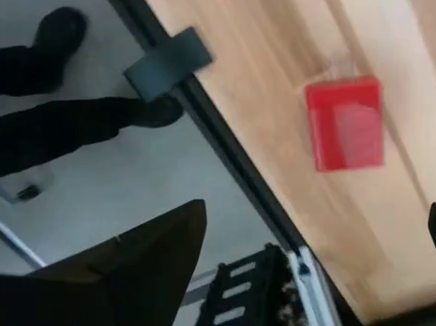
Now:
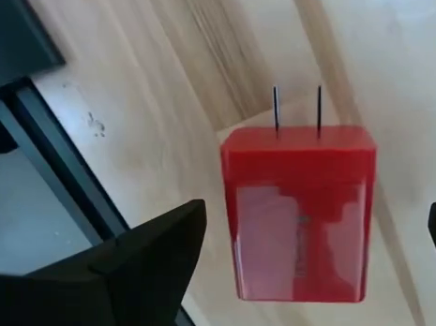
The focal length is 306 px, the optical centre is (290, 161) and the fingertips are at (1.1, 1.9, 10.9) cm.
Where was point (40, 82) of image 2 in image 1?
[198, 74]
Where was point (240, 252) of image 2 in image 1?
[317, 144]
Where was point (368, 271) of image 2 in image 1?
[385, 150]
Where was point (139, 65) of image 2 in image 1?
[252, 58]
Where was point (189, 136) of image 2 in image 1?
[280, 94]
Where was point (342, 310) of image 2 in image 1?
[370, 183]
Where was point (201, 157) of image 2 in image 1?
[286, 105]
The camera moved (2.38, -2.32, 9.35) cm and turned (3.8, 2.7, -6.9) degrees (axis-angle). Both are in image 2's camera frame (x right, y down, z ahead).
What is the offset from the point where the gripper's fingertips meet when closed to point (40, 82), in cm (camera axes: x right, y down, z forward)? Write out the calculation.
Match in image 1: (198, 74)
Lens distortion: small
Without the rotation = (198, 74) rotated by (-3.8, -2.7, 6.9) degrees = (194, 83)
Parallax in x = 194 - 40 = 154 px
Pixels from centre = 194 - 290 = -96 px
Depth = (focal length * move right - pixels from centre * move ahead) / parallax = (306 * 2.38 - (-96) * 9.35) / 154 = (728.28 - (-897.6)) / 154 = 1625.88 / 154 = 10.6 cm
Right of the camera: about -8.8 cm
Down from the camera: about -2.8 cm
Offset = (right, down, depth) - fingertips = (-8.8, -2.8, 10.6) - (1.1, 1.9, 10.9) = (-9.9, -4.7, -0.3) cm
Would closing now pinch that exact spot? no
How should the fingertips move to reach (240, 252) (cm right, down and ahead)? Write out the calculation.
Match in image 1: (317, 144)
Lens distortion: small
Without the rotation = (317, 144) rotated by (-3.8, -2.7, 6.9) degrees = (303, 167)
Parallax in y = 167 - 252 = -85 px
Pixels from centre = 167 - 161 = 6 px
Depth = (focal length * move down - pixels from centre * move ahead) / parallax = (306 * (-2.32) - 6 * 9.35) / (-85) = (-709.92 - 56.1) / (-85) = -766.02 / (-85) = 9.0 cm
Right of the camera = (x - centre x) * depth / focal length = (240 - 290) * 9.0 / 306 = -1.5 cm
Down from the camera = (y - centre y) * depth / focal length = (252 - 161) * 9.0 / 306 = 2.7 cm
Offset = (right, down, depth) - fingertips = (-1.5, 2.7, 9.0) - (1.1, 1.9, 10.9) = (-2.6, 0.8, -1.9) cm
Would closing now pinch that exact spot? maybe
